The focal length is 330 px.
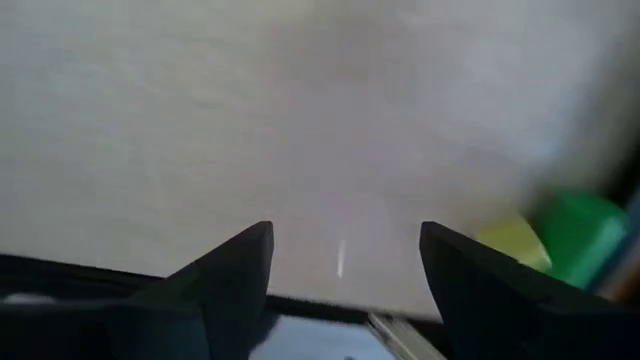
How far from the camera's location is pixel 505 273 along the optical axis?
0.226ft

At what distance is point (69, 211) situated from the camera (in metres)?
0.238

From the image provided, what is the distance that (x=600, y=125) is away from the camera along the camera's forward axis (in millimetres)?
158

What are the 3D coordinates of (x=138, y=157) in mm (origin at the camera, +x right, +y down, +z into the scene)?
(-114, -15, 205)

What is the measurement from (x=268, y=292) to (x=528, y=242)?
0.595 feet

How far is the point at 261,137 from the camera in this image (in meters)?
0.186

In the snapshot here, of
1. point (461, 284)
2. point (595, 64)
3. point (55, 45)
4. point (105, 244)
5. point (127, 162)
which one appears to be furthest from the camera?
point (105, 244)

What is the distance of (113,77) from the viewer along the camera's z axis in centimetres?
17.9

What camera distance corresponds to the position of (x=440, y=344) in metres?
0.241

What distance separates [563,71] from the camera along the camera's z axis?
0.487 ft

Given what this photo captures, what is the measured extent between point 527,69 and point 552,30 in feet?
0.057

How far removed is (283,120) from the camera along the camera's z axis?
179 millimetres

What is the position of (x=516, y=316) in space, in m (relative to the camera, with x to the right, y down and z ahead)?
(0.040, 0.027, 0.065)

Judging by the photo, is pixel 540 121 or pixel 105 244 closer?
pixel 540 121

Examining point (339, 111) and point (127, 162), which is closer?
point (339, 111)

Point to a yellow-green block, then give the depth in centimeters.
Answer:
(520,243), 18.0 centimeters

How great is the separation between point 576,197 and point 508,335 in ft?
0.477

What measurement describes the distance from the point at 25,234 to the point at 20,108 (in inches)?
4.65
